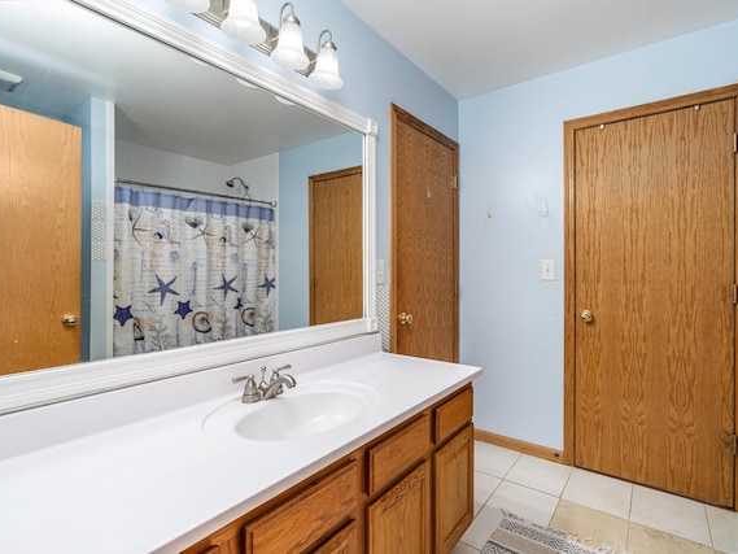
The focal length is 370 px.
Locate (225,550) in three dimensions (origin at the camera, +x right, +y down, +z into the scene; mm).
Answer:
(-258, 492, 677)

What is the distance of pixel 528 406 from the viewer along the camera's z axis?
92.1 inches

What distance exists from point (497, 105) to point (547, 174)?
59cm

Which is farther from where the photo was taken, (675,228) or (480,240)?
(480,240)

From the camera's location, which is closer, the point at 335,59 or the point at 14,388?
the point at 14,388

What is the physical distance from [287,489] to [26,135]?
991 millimetres

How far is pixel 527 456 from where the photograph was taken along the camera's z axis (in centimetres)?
233

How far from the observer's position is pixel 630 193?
1.98m

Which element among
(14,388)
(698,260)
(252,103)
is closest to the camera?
(14,388)

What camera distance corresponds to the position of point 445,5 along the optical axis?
1.65 m

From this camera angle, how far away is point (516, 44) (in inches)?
76.1

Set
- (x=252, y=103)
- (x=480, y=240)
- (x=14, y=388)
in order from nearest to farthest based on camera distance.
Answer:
(x=14, y=388) < (x=252, y=103) < (x=480, y=240)

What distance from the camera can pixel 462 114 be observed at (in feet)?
8.46

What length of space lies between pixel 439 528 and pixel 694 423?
1515 mm

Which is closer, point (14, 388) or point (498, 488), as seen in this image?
point (14, 388)

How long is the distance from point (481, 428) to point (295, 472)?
213 cm

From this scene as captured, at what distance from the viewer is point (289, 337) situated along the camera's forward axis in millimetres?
1452

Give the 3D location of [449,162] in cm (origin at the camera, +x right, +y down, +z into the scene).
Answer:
(55, -77, 248)

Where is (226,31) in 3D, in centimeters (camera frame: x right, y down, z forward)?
(-42, -73, 112)

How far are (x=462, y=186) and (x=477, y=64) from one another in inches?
29.5

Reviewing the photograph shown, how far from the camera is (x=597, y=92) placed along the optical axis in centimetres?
208

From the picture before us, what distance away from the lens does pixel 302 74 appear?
1486 mm

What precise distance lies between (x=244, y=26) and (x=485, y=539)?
7.11 ft
